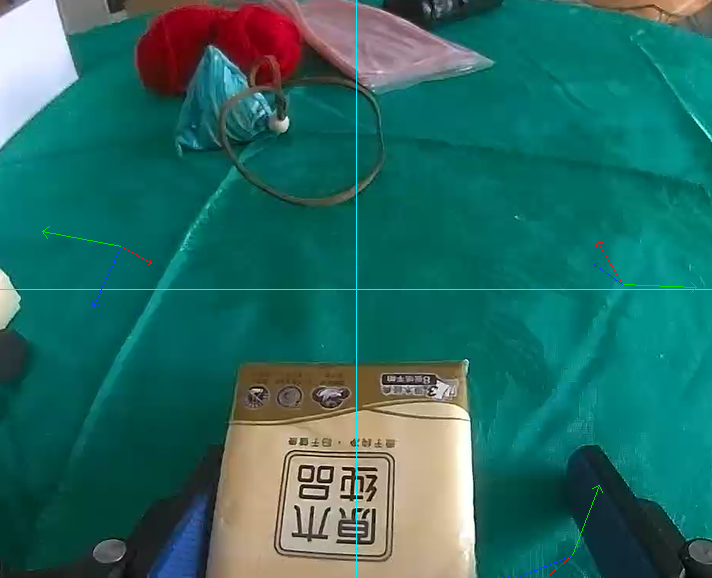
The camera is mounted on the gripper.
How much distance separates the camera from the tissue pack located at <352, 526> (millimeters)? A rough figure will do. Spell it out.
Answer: eighty-four millimetres
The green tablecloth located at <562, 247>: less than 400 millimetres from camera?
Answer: yes
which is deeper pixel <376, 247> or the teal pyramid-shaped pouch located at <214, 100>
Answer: the teal pyramid-shaped pouch located at <214, 100>
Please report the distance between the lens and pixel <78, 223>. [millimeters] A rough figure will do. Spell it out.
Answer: two hundred four millimetres
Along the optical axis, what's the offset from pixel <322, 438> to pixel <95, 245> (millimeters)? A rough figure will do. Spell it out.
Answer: ninety-four millimetres
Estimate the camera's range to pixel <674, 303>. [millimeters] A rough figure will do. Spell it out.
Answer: one hundred forty-one millimetres
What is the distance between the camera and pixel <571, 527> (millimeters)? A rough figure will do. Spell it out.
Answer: ninety-eight millimetres
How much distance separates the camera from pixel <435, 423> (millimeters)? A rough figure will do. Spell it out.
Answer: ninety-six millimetres
